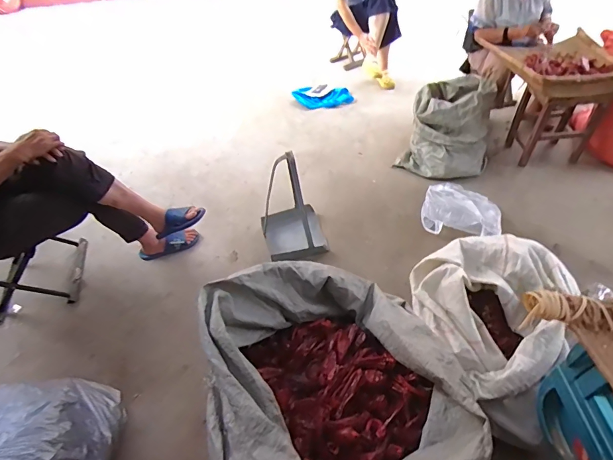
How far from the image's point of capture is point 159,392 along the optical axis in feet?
4.49

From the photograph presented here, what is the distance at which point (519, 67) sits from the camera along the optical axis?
5.859 feet

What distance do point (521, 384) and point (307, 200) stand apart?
129.7 centimetres

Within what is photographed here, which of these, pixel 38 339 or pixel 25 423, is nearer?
pixel 25 423

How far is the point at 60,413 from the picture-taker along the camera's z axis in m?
1.07

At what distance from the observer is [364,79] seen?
2.73 metres

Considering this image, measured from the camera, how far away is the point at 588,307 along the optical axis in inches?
17.86

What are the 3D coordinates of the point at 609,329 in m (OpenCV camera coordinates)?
(0.376, 0.124, 0.456)

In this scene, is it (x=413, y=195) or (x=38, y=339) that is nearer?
(x=38, y=339)

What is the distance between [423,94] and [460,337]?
4.731ft

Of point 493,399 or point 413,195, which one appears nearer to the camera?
point 493,399

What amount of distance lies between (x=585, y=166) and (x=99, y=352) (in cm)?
262.4

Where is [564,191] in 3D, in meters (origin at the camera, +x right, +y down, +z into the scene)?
(1.384, -0.204, 1.978)

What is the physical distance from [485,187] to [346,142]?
823mm

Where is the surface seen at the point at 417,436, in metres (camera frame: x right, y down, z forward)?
(0.239, 0.443, 0.802)

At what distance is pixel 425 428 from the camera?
796mm

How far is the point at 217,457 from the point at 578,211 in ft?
6.59

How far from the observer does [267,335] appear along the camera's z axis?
0.95 meters

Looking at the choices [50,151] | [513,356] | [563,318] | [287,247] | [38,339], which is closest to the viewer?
[563,318]

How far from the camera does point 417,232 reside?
1861 millimetres

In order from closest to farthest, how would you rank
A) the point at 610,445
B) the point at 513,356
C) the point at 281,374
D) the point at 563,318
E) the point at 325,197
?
the point at 563,318
the point at 610,445
the point at 281,374
the point at 513,356
the point at 325,197

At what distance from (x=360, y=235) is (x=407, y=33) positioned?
160.1 cm

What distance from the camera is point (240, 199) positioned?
213.6cm
